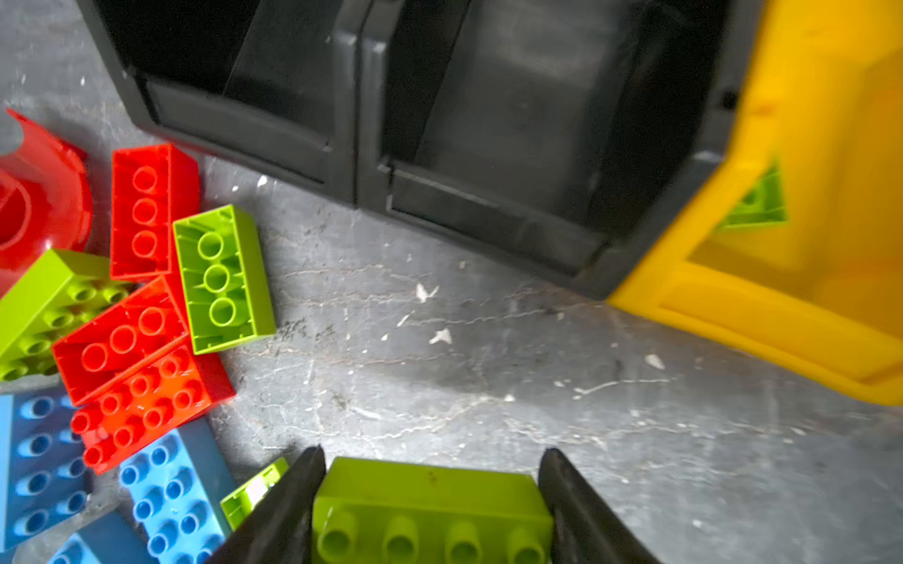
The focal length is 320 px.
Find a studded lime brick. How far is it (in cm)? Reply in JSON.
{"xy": [64, 290], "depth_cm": 15.0}
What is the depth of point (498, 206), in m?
0.129
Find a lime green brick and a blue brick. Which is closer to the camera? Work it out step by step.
Lime green brick: pixel (393, 512), depth ≈ 7.1 cm
Blue brick: pixel (177, 480), depth ≈ 14.6 cm
Comparison: 7.1 < 14.6
Answer: lime green brick
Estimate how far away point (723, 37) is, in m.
0.100
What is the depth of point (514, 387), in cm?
16.6
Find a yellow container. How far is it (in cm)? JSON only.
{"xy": [779, 318], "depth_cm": 12.4}
